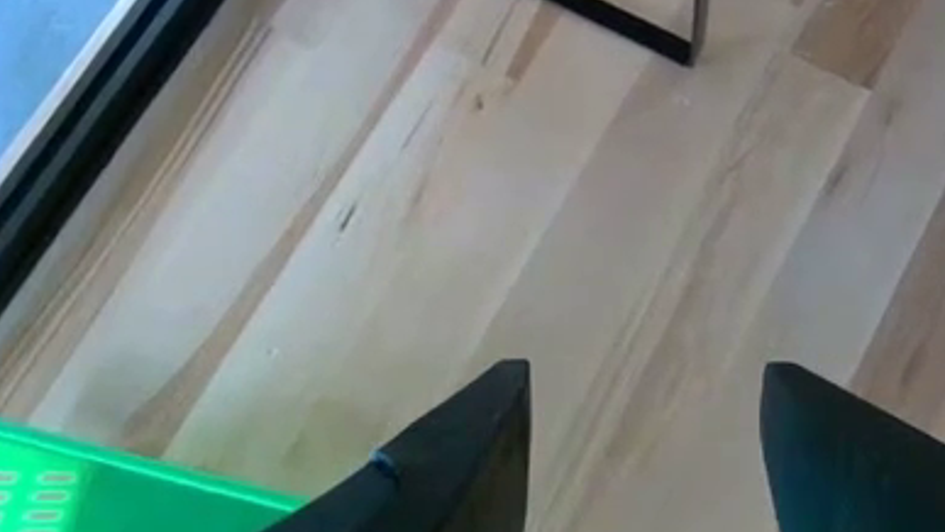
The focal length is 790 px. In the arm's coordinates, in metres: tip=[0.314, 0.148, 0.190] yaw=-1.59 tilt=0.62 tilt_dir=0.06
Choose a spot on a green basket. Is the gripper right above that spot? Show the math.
Green basket: at (37, 491)
Going straight down, the gripper lands at: (649, 451)
Offset right in the image ≈ -0.228 m
Offset up in the image ≈ -0.014 m
Image right, in the arm's axes = (cos(yaw), sin(yaw)) = (cos(-1.59), sin(-1.59)) = (-0.019, -1.000)
Image up, in the arm's axes = (-sin(yaw), cos(yaw)) = (1.000, -0.019)
Move = offset right × image right + offset up × image up = -0.228 × (-0.019, -1.000) + (-0.014) × (1.000, -0.019) = (-0.010, 0.228) m
Target = tip + move = (0.314, 0.148) + (-0.010, 0.228) = (0.304, 0.376) m
Length of the move = √((-0.010)² + 0.228²) = 0.228 m
Lined up (within 0.02 m)? 0.228 ≥ 0.02, so no
